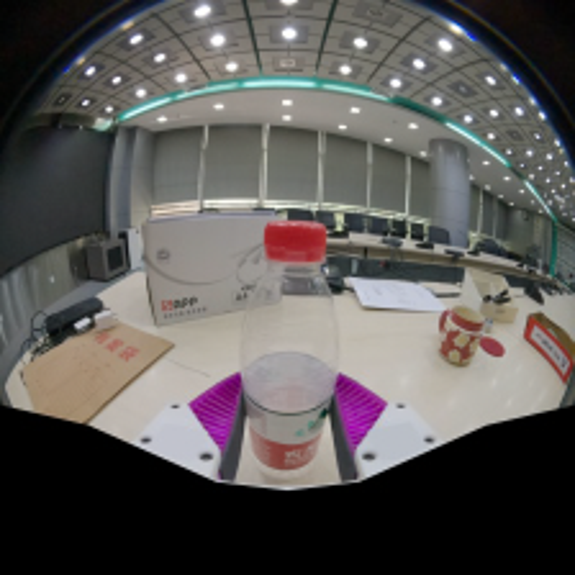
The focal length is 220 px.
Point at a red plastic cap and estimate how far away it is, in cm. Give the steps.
Position in the image: (296, 245)
Edges: (265, 242), (324, 242)
Apparent size = 324 − 265 = 59 px
Physical size ≈ 2.8 cm
Depth = focal length × physical size / apparent size = 220 × 2.8 / 59 = 10.4 cm
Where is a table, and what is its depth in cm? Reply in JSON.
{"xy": [411, 347], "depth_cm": 38.1}
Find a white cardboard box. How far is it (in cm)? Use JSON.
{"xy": [206, 273], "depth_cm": 44.3}
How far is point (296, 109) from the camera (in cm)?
319.0
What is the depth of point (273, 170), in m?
4.545
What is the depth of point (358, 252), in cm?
175.7
